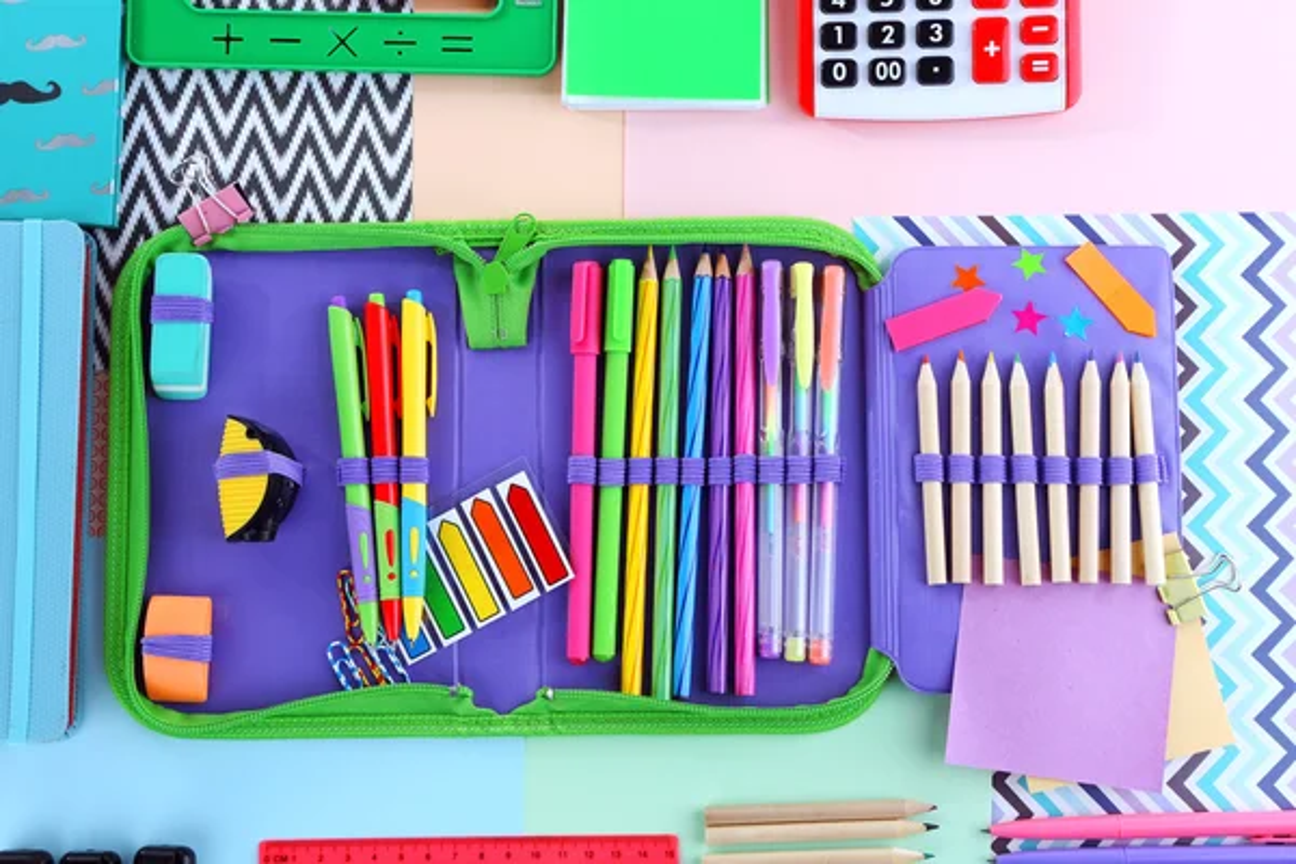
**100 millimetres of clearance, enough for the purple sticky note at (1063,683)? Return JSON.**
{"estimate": true}

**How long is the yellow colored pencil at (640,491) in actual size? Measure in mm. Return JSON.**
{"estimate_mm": 163}

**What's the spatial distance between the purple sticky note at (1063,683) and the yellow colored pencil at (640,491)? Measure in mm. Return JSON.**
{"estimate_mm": 173}

